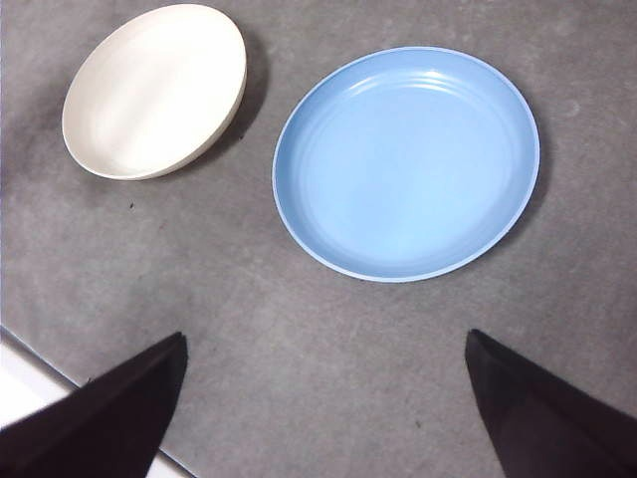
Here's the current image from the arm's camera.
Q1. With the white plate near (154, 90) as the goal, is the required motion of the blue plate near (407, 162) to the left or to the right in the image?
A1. left

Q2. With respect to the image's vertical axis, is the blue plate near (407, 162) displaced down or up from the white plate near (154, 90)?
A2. down

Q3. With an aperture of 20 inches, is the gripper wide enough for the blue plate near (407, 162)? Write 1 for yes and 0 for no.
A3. 1

